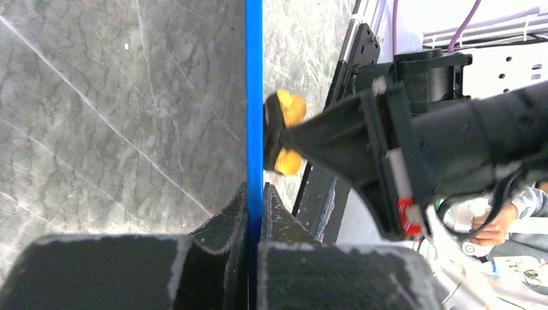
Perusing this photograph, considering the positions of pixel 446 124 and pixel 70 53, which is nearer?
pixel 446 124

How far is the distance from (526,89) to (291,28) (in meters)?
0.25

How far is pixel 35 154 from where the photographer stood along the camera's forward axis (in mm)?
177

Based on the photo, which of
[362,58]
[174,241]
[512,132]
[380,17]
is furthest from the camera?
[380,17]

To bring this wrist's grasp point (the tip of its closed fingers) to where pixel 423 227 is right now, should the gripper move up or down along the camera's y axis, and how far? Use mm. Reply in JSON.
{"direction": "down", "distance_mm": 21}

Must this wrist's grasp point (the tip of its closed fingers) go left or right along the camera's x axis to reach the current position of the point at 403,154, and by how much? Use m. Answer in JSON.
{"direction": "right", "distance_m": 0.082}

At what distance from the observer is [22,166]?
0.571 ft

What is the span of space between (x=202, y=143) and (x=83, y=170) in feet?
0.32

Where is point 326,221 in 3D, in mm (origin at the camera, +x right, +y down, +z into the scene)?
(81, 97, 421)

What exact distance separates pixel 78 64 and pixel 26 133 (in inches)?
2.18

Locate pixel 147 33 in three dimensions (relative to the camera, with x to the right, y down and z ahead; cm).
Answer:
(-10.0, -9.7, 21.9)

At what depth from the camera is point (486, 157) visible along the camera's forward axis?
0.15 metres

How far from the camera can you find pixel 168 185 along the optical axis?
0.24 metres

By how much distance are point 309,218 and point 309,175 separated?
0.06m

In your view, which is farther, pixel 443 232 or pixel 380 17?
pixel 380 17

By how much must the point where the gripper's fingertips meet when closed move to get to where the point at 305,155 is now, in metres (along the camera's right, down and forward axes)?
(0.033, -0.019, 0.077)

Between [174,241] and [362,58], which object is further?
[362,58]

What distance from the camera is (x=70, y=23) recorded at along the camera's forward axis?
184 millimetres

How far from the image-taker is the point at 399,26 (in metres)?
0.55

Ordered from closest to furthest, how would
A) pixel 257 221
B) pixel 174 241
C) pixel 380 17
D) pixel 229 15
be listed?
1. pixel 174 241
2. pixel 257 221
3. pixel 229 15
4. pixel 380 17

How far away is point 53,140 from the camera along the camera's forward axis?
183 millimetres

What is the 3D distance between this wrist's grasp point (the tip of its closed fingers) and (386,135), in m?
0.09

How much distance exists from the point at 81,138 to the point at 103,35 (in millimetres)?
75

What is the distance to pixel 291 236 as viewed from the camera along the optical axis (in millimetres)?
80

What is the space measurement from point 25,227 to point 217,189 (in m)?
0.15

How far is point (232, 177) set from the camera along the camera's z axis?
29.4 cm

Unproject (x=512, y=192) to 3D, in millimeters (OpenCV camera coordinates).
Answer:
(133, 20, 154)
